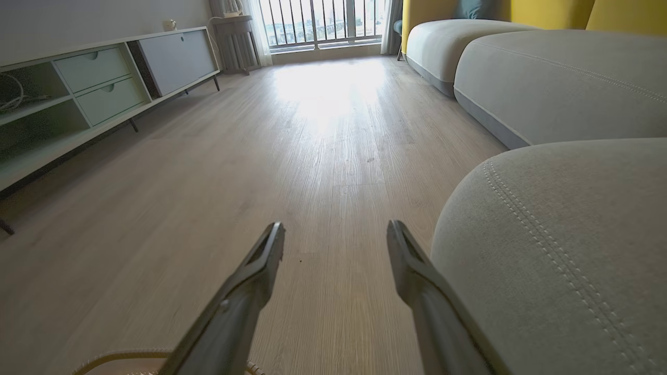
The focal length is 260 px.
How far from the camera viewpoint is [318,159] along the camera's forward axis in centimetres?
106.2

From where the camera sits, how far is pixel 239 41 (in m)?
2.871

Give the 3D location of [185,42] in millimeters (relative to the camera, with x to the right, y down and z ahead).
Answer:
(-1051, -1031, 1814)

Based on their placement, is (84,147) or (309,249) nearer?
(309,249)

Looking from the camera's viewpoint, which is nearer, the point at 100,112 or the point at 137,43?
the point at 100,112

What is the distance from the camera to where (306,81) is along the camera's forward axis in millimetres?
2299

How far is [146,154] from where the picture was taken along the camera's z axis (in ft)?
4.308

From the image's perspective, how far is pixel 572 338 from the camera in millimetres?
151

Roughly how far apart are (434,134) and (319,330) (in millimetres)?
942

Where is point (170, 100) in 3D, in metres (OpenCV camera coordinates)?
(-1.421, -0.754, 2.239)

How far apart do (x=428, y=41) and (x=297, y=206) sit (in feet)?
5.063

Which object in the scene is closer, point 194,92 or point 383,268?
point 383,268

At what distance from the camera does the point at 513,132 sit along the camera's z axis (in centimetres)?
84.6

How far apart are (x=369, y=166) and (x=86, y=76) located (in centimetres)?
134.1

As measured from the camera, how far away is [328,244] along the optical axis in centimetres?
66.9

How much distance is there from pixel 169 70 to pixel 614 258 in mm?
2087

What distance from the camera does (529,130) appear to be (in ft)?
2.516
